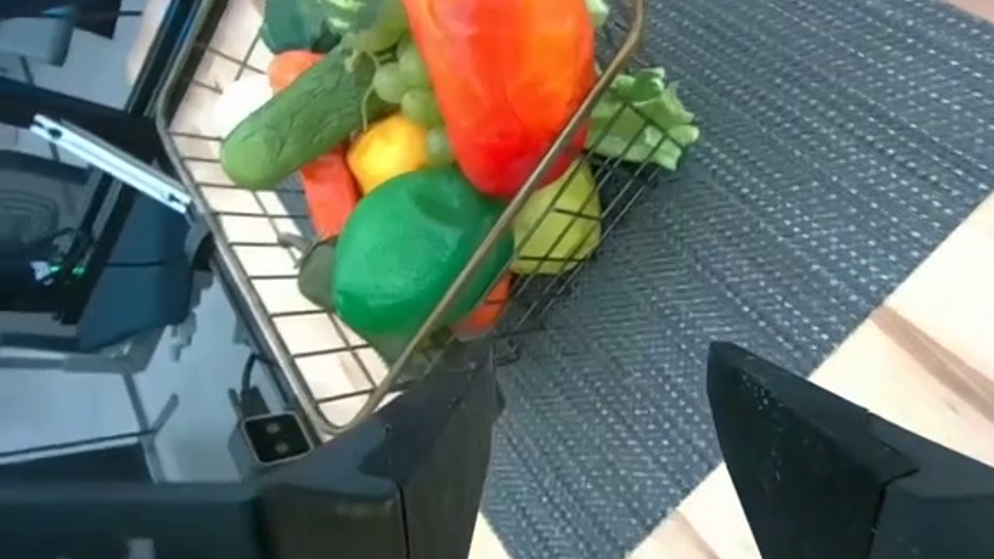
Input: Q: in the end effector's frame, how should the end effector translate to align with the cucumber at (x=308, y=119)? Answer in cm.
Output: left by 12.1 cm, up by 2.8 cm
Input: What distance lies between the basket at (x=339, y=374) and the tips of the gripper? Answer in cm.
Output: approximately 37.6 cm
Input: How far is the cucumber at (x=308, y=119) beyond where the jaws currently end, along the gripper axis? Answer in cm.
Output: approximately 16.9 cm
Input: To point the jaws dead-on at the red pepper at (x=498, y=18), how much should they move horizontally and vertically in the gripper's frame? Answer in cm.
Output: left by 2.7 cm, up by 6.6 cm
Input: The green pepper at (x=421, y=220) sideways from the fingers: how far? Answer in cm.
Output: left by 6.3 cm
Input: Checking: how far is the red pepper at (x=498, y=18) from my camera right now? Answer in cm.
Output: approximately 17.4 cm
